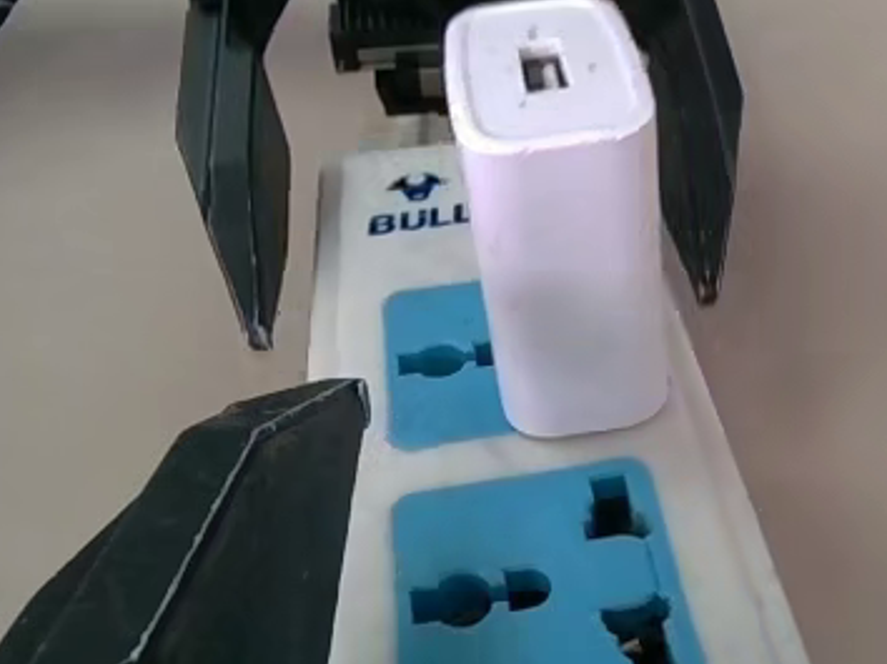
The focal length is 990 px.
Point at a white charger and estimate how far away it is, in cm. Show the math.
Position in the image: (555, 211)
Edge pixels: (472, 231), (657, 198)
Size in the image = √((657 - 472)² + (231 - 198)²) = 188 px
True size ≈ 2.3 cm
Distance = focal length × true size / size in the image = 990 × 2.3 / 188 = 12.1 cm
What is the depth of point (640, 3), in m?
0.201
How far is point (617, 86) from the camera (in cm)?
12.1
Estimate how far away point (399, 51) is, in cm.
19.9
